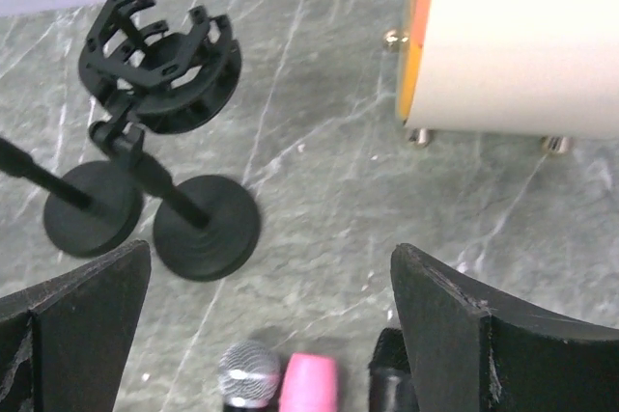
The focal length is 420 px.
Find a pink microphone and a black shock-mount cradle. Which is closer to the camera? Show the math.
Pink microphone: at (308, 384), depth ≈ 31.6 cm
Black shock-mount cradle: at (160, 79), depth ≈ 24.3 cm
Depths: 24.3 < 31.6
Answer: black shock-mount cradle
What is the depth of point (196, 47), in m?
0.24
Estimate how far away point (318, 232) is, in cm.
40.4
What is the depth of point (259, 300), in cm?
39.0
